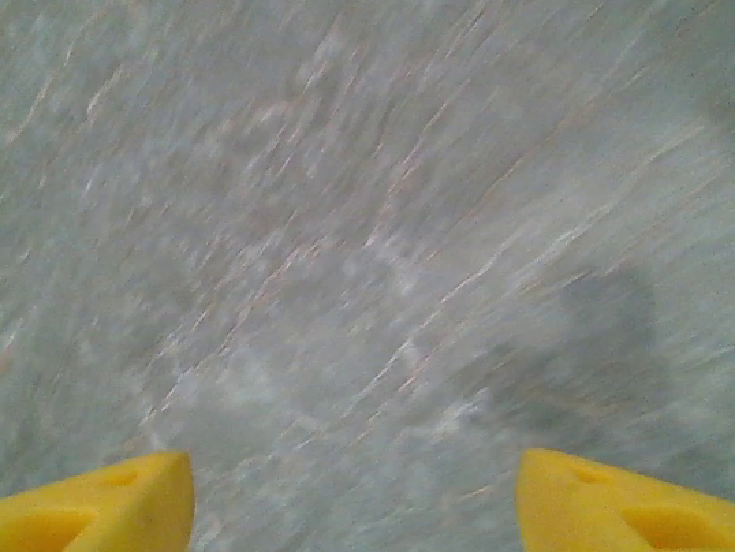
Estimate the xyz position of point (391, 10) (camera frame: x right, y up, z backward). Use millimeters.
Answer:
(10, 108, -215)

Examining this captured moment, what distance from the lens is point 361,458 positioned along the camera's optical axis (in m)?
0.21

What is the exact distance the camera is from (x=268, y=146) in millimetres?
235

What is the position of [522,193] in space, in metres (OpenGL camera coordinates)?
(0.055, 0.030, -0.192)

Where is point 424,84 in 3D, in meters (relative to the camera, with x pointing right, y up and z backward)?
(0.022, 0.075, -0.208)

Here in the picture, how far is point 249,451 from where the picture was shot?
0.23 m

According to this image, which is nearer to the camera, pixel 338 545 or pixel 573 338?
pixel 573 338

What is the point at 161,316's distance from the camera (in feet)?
0.84

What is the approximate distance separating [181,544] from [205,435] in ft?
0.53

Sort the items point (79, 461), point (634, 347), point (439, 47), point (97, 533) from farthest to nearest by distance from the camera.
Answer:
point (79, 461) > point (439, 47) > point (634, 347) > point (97, 533)

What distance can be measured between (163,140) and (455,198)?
151 millimetres

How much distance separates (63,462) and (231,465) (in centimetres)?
11.0

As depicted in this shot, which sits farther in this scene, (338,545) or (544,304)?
(338,545)

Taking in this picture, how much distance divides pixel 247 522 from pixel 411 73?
201 millimetres

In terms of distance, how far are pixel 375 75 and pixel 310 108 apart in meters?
0.03

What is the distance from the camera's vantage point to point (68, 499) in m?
0.07

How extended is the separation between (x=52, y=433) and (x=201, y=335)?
116 mm

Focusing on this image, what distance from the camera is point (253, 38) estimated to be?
9.50 inches

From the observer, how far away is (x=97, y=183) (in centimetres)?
27.6

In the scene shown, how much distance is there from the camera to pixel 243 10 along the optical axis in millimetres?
244

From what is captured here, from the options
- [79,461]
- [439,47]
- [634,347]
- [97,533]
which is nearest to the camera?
[97,533]

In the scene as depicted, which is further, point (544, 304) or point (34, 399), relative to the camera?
point (34, 399)

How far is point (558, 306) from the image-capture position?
0.19 m
